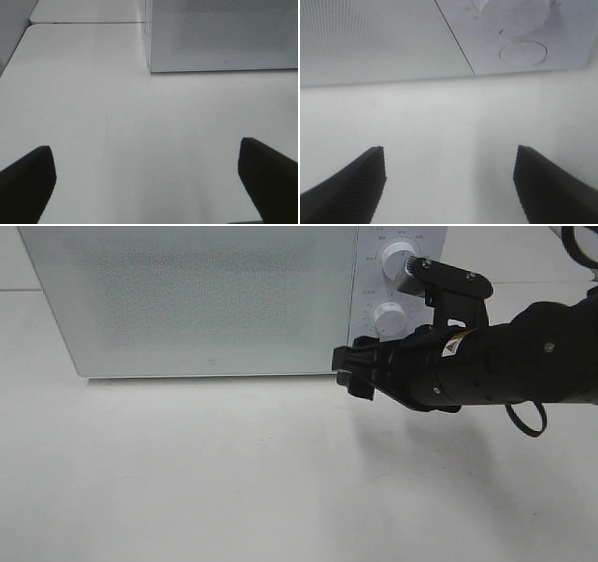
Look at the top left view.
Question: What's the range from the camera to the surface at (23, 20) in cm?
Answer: 65.8 centimetres.

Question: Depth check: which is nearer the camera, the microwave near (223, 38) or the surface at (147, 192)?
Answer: The surface at (147, 192).

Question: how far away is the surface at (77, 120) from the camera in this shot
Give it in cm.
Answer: 46.2 centimetres.

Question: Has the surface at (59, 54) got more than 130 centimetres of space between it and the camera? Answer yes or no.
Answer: No.

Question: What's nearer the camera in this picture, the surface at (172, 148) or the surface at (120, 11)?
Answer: The surface at (172, 148).

